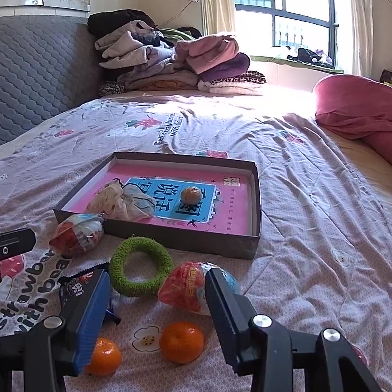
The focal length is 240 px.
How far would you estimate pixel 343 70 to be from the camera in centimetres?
233.5

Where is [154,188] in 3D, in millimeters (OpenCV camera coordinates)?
(-74, -13, 434)

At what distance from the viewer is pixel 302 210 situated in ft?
1.279

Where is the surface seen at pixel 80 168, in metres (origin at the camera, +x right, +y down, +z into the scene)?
(-0.248, -0.061, 0.484)

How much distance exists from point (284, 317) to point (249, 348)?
187 millimetres

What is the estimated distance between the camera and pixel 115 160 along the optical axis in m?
0.515

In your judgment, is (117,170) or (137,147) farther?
(137,147)

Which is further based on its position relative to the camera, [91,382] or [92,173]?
[92,173]

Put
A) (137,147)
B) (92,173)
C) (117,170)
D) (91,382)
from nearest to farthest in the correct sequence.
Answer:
(91,382) → (92,173) → (117,170) → (137,147)

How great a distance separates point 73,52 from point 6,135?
2.250 feet

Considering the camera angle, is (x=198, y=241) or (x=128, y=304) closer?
(x=128, y=304)

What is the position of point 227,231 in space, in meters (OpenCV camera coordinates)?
(0.045, 0.048, 0.337)

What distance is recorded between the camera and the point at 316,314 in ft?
0.729

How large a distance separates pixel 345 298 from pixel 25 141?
3.049 feet

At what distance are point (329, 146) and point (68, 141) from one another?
755 mm

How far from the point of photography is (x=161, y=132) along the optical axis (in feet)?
2.222

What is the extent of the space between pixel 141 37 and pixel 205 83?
20.34 inches

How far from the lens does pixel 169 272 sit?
0.837ft

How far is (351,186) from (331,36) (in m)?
3.522

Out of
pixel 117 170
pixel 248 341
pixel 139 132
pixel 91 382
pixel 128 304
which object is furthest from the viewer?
pixel 139 132

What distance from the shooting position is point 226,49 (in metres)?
1.124

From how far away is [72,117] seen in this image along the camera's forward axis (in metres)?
0.826

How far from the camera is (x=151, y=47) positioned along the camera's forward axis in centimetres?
123.8
